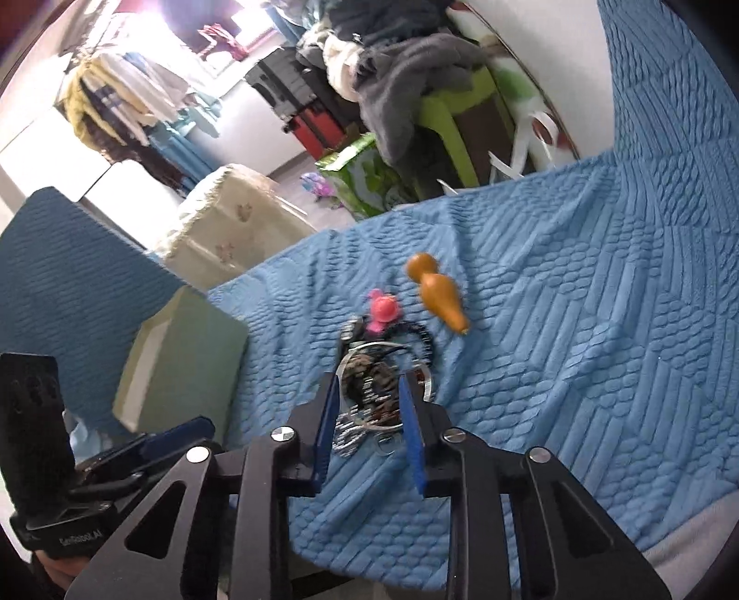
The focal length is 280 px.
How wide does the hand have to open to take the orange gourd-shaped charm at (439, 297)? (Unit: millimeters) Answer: 28
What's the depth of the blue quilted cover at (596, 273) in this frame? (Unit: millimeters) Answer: 167
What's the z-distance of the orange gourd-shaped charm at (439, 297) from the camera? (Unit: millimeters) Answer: 206
